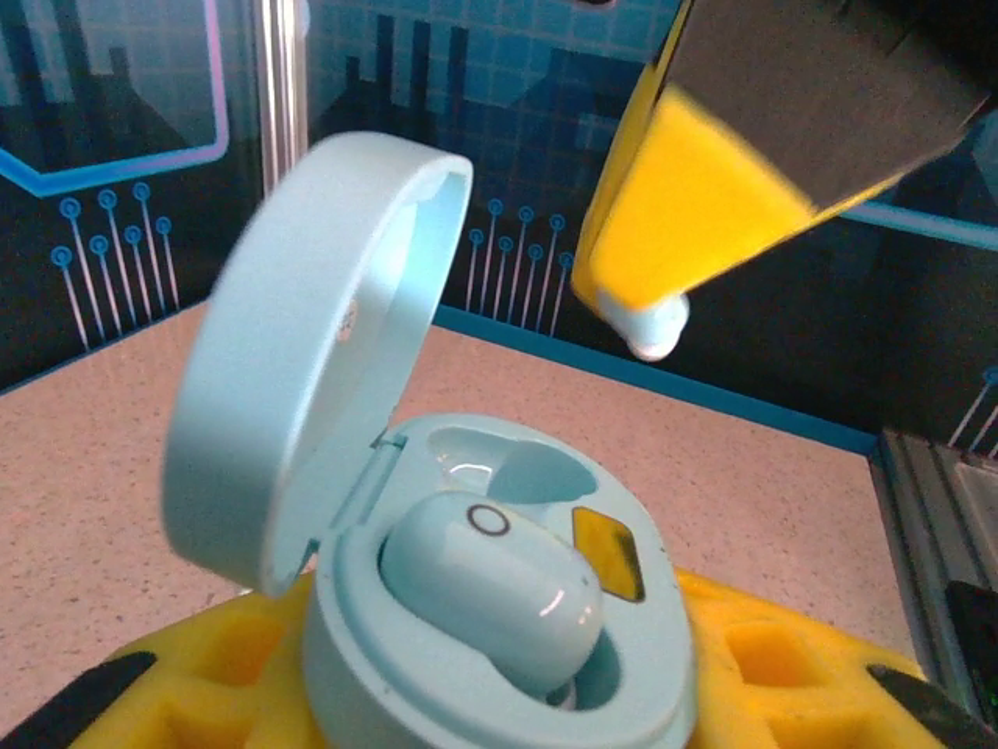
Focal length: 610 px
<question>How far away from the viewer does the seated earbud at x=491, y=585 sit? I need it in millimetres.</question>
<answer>51 mm</answer>
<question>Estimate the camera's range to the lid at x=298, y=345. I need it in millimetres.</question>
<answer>46 mm</answer>
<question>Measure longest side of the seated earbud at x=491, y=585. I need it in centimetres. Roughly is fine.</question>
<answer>2 cm</answer>
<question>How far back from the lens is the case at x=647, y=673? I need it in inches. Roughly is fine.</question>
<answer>2 in</answer>
